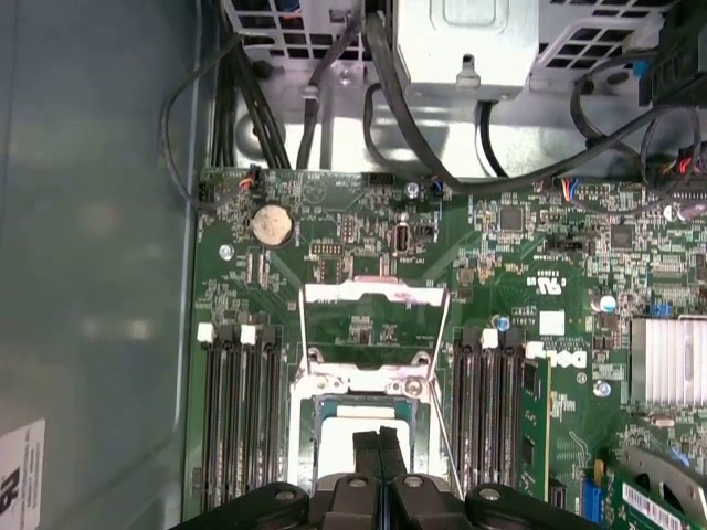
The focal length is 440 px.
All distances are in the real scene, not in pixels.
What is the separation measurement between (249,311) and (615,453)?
199mm

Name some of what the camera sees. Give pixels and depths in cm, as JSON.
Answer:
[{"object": "cpu", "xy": [348, 420], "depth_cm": 21.4}]

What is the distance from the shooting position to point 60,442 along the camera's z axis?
0.421 ft

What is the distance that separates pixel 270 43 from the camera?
0.222 metres

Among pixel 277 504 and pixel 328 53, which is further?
pixel 328 53

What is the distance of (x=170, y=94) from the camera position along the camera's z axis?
7.68 inches

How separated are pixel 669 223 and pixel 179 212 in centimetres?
25.0

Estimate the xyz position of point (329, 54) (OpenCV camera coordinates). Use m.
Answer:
(-0.011, -0.111, 0.224)

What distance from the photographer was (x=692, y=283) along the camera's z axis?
0.225 metres

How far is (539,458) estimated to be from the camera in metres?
0.194

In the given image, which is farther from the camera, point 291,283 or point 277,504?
point 291,283

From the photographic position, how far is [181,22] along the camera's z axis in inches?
8.02

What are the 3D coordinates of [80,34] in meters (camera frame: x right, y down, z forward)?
(-0.084, -0.073, 0.134)

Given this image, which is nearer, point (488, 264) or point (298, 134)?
point (488, 264)

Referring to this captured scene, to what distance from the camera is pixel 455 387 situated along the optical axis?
221 mm

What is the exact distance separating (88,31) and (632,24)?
0.222 meters

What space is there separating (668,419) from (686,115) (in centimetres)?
16.4

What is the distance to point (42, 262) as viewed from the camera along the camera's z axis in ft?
0.397
